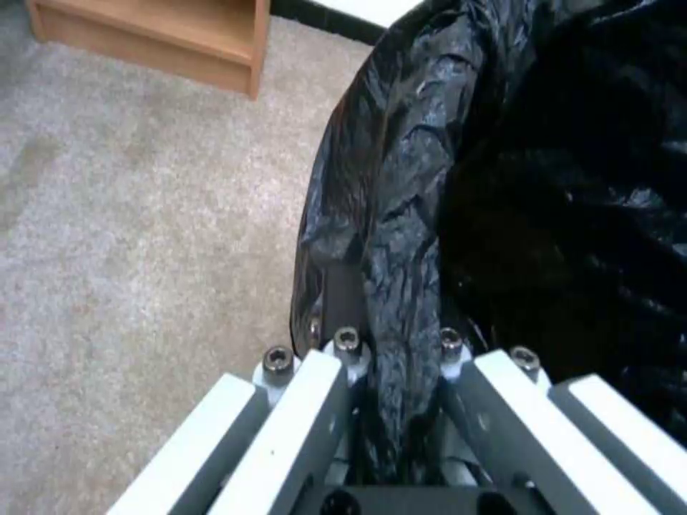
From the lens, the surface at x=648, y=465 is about 6.5 cm away.
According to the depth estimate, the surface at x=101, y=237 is 46.9 cm from the camera.
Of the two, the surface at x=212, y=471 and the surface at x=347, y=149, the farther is the surface at x=347, y=149.
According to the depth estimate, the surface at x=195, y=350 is 43.2 cm from the camera.
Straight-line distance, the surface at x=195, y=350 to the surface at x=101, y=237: 18.3 cm.
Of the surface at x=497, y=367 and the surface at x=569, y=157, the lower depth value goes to the surface at x=497, y=367.
